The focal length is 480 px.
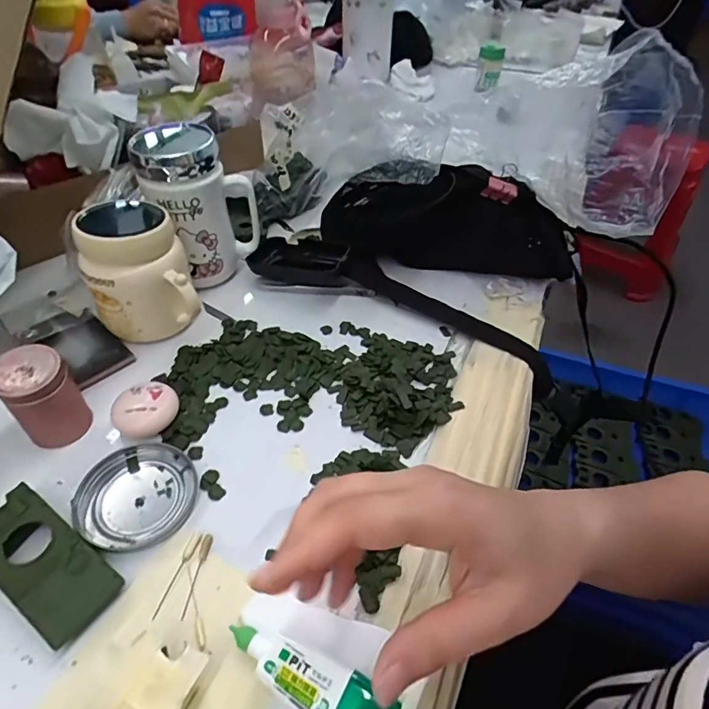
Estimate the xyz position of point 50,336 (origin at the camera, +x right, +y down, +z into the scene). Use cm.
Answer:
(-27.8, -1.6, 43.5)

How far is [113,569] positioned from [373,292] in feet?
1.081

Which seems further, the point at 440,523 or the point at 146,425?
the point at 146,425

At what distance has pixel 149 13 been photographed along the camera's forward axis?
1096 millimetres

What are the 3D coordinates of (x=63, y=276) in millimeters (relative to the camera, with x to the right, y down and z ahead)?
(-304, -81, 497)

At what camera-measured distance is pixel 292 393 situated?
408 mm

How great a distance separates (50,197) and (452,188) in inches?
16.49

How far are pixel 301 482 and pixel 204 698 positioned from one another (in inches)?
5.38

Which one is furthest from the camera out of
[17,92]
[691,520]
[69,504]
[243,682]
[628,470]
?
[628,470]

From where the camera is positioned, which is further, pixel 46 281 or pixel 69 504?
pixel 46 281

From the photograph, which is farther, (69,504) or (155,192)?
(155,192)

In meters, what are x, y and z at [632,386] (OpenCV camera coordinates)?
(0.513, 0.060, 0.884)

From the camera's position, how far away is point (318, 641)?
269 mm

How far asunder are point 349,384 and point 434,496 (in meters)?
0.221

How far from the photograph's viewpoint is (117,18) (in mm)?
1097

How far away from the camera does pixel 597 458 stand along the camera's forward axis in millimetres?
809

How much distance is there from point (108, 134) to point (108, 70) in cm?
43.1

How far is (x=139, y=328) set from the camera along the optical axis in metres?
0.419

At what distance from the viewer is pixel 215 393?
1.327 ft

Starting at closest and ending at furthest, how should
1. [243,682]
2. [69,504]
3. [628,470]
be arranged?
[243,682], [69,504], [628,470]

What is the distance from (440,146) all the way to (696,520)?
0.332 m

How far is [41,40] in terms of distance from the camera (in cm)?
76.1

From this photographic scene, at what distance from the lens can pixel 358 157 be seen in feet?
1.536
